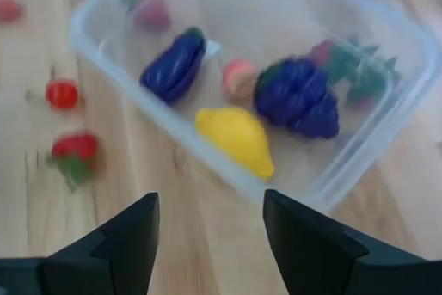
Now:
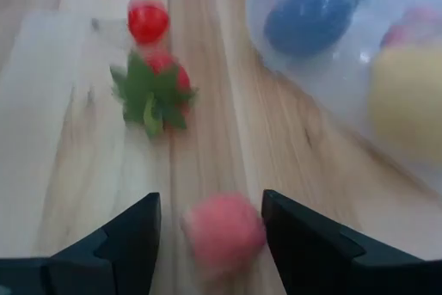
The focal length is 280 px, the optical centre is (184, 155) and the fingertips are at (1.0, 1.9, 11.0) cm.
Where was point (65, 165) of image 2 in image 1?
[33, 211]
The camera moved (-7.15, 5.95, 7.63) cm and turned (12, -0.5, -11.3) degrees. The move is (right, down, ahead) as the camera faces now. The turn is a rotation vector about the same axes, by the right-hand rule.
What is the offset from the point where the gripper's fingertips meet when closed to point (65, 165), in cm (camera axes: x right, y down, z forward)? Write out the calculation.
Same point in image 1: (33, 211)
Lens distortion: small
Corrected for the turn = (33, 211) rotated by (-12, 0.5, 11.3) degrees = (14, 242)
Disparity in y = 242 - 165 = 77 px
Pixels from centre = 242 - 155 = 87 px
Depth = (focal length * move down - pixels from centre * move ahead) / disparity = (280 * 5.95 - 87 * 7.63) / 77 = (1666 - 663.81) / 77 = 1002.19 / 77 = 13.0 cm
Right of the camera = (x - centre x) * depth / focal length = (65 - 184) * 13.0 / 280 = -5.5 cm
Down from the camera = (y - centre y) * depth / focal length = (165 - 155) * 13.0 / 280 = 0.5 cm
From the fingertips = (right, down, depth) - fingertips = (-5.5, 0.5, 13.0) - (1.0, 1.9, 11.0) = (-6.5, -1.4, 2.0) cm
Between the fingers? no
